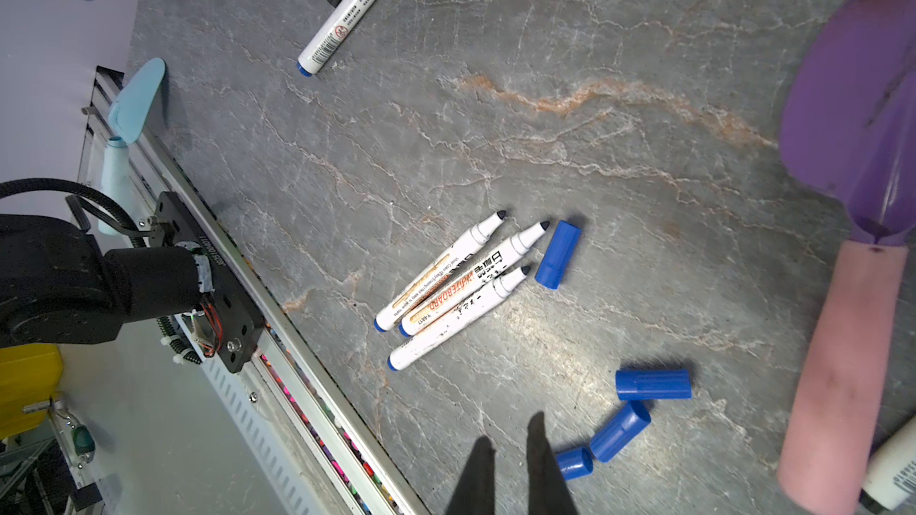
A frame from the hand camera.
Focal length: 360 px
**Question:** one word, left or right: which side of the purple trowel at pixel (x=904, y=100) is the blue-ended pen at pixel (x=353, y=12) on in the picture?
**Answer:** left

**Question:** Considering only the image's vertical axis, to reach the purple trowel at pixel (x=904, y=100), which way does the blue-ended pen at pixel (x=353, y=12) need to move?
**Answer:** down

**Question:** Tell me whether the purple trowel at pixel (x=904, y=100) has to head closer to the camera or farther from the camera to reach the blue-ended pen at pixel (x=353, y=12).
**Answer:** farther

